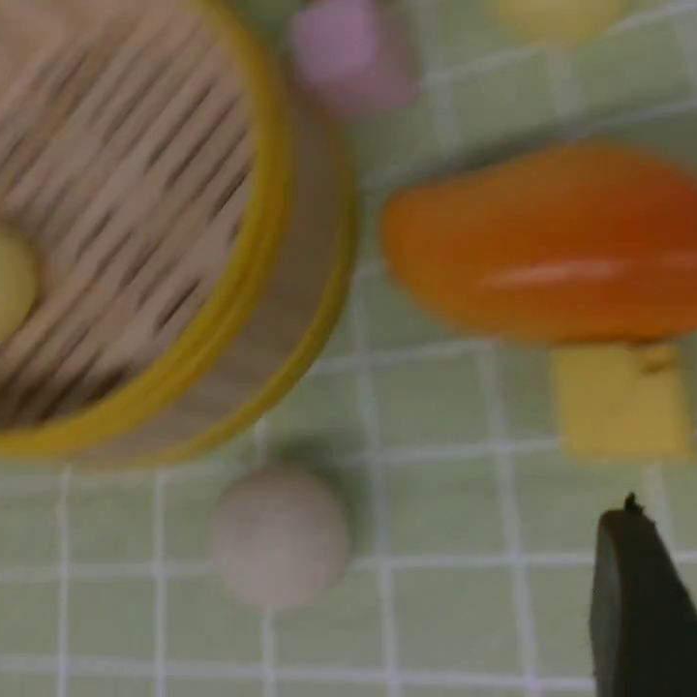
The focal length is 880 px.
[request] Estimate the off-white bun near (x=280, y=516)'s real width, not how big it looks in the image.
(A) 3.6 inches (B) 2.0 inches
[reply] (B)
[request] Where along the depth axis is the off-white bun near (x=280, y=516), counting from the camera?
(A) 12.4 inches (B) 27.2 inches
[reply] (A)
